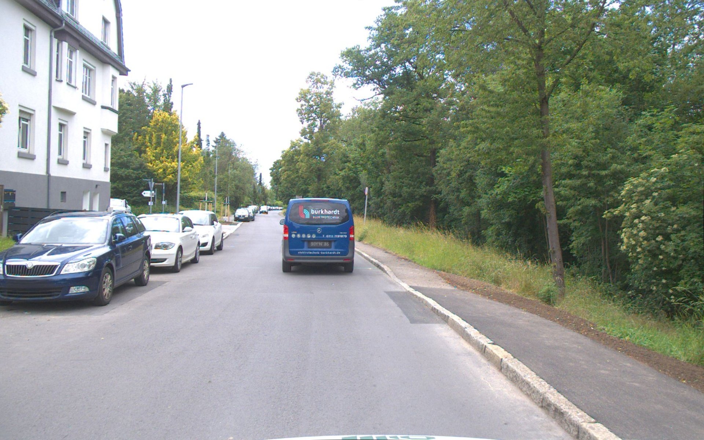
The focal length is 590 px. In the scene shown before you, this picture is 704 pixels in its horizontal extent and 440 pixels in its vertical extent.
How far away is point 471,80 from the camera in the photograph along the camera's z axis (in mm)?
19522

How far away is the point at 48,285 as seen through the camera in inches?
352

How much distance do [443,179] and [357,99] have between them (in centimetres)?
1221

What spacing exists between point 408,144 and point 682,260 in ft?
111

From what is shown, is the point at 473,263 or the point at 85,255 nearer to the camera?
the point at 85,255

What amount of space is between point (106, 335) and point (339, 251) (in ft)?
24.8

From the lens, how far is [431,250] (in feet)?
66.8

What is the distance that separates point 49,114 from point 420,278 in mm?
20134

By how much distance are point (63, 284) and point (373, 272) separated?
26.8 ft

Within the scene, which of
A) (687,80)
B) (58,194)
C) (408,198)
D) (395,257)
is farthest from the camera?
(408,198)

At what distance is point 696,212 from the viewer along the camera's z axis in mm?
15554

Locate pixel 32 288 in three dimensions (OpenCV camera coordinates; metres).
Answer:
(-4.95, 1.04, 9.01)

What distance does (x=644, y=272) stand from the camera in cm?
1749

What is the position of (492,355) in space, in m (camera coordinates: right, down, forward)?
(1.49, 1.46, 6.55)

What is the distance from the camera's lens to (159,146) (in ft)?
177

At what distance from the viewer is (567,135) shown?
21335mm

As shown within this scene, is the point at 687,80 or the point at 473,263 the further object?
the point at 687,80

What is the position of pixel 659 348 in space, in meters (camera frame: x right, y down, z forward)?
(3.51, 1.47, 6.90)

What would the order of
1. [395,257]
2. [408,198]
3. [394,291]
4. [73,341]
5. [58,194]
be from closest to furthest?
[73,341] → [394,291] → [395,257] → [58,194] → [408,198]

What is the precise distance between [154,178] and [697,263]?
1701 inches

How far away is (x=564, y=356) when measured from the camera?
6164mm

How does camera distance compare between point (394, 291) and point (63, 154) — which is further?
point (63, 154)

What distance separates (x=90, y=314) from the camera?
8.69 metres
